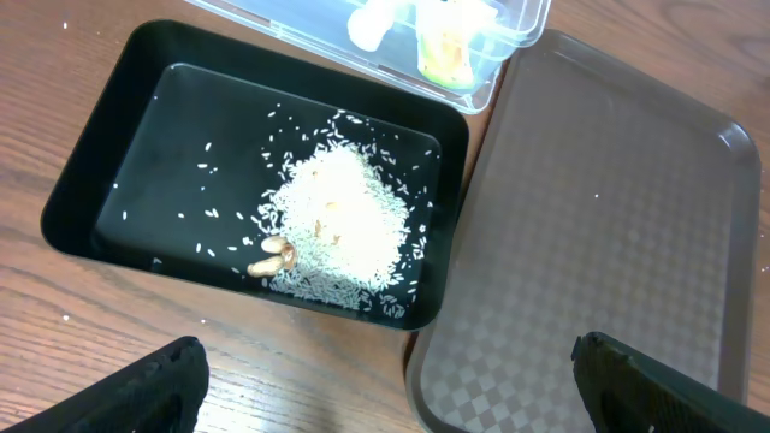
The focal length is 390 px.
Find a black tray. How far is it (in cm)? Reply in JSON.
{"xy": [199, 84], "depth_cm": 32.8}
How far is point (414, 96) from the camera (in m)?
0.32
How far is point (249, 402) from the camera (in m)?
0.28
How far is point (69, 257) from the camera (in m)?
0.28
